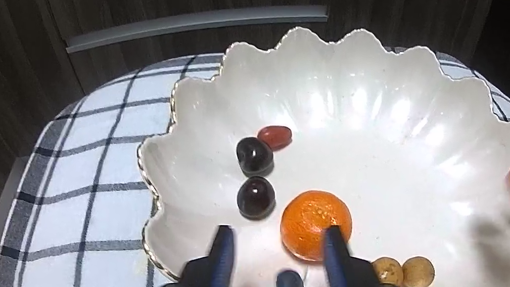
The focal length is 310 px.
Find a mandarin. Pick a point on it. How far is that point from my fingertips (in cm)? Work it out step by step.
Where the fingertips would meet: at (277, 236), depth ≈ 13.1 cm
Mandarin: at (311, 211), depth ≈ 18.0 cm
Ahead = object depth - fingertip depth = 18.0 - 13.1 = 4.9 cm
Right of the fingertips ≈ 2.0 cm
Down from the fingertips ≈ -0.2 cm
Distance = √(ahead² + right² + down²) = √(4.9² + 2.0² + (-0.2)²) = 5.3 cm
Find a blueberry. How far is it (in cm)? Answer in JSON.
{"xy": [288, 282], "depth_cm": 16.9}
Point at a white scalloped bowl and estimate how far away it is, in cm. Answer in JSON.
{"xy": [412, 145], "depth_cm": 26.3}
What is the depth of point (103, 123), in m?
0.284
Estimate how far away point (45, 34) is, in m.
0.509
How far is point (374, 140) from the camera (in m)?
0.270
